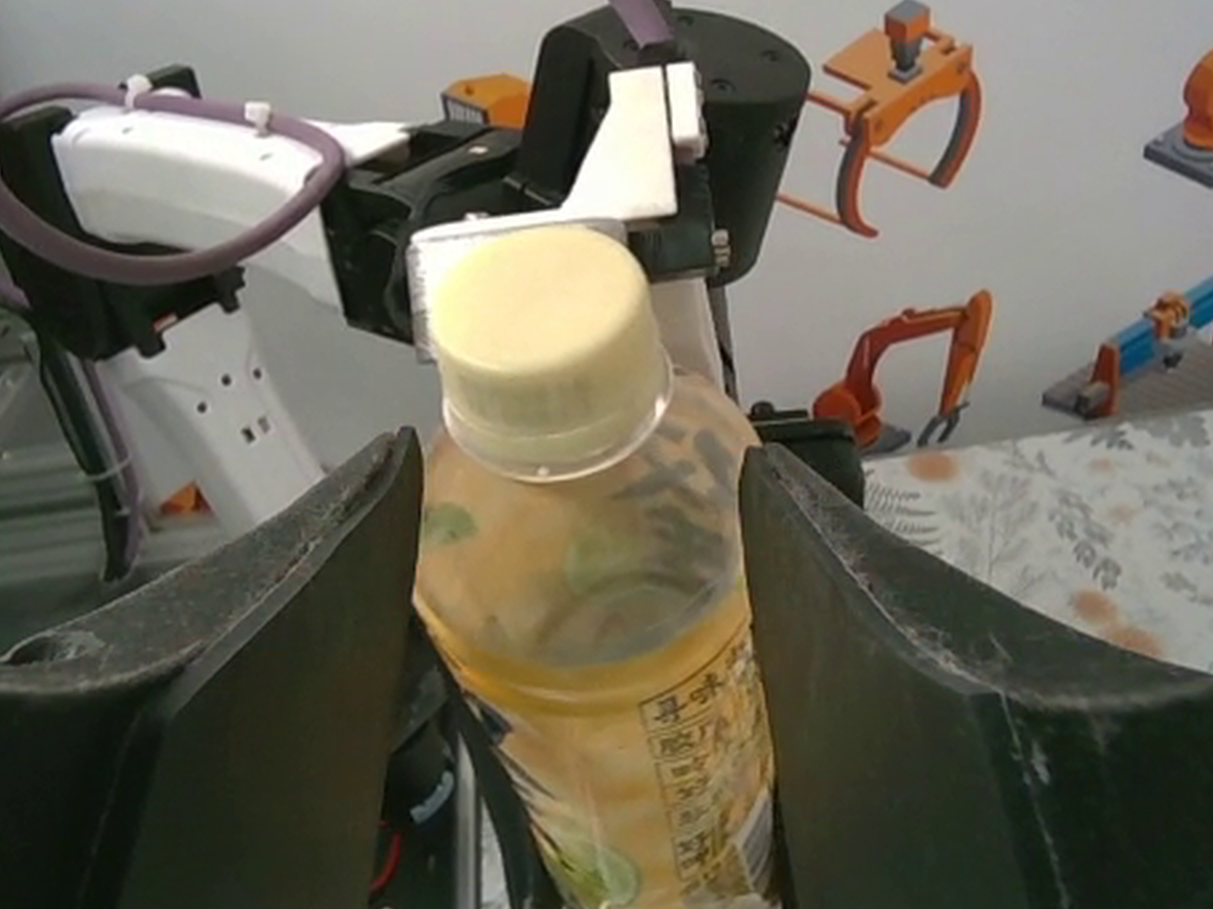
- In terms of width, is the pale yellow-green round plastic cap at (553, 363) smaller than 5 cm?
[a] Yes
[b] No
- a
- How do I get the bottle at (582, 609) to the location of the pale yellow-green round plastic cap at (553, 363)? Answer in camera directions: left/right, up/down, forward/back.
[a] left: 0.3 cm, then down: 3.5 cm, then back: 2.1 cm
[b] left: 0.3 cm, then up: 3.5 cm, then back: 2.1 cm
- b
